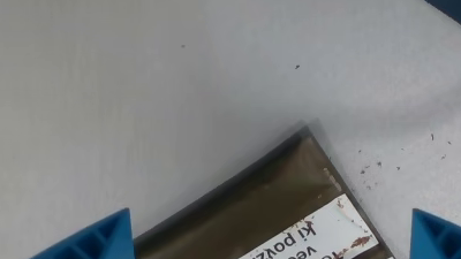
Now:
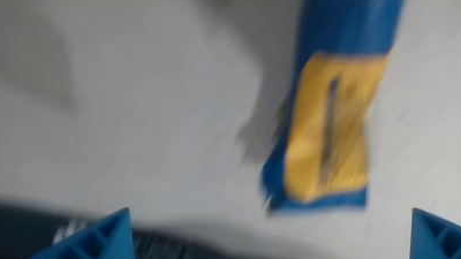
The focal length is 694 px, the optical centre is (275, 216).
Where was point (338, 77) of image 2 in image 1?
out of view
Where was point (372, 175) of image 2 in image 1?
out of view
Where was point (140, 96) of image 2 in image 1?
out of view
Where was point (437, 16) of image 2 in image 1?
out of view
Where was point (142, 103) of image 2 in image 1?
out of view
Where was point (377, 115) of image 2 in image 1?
out of view
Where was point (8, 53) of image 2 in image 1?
out of view
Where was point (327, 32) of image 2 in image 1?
out of view
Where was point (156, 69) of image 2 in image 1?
out of view
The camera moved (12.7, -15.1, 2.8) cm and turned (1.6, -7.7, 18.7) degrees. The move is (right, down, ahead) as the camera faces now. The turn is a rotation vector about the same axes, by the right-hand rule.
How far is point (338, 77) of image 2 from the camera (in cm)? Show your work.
Match in image 1: out of view, so can't triangulate
Depth by eye ≈ 22.2 cm
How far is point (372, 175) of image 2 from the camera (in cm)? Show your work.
Match in image 1: out of view, so can't triangulate
Depth by eye ≈ 27.2 cm
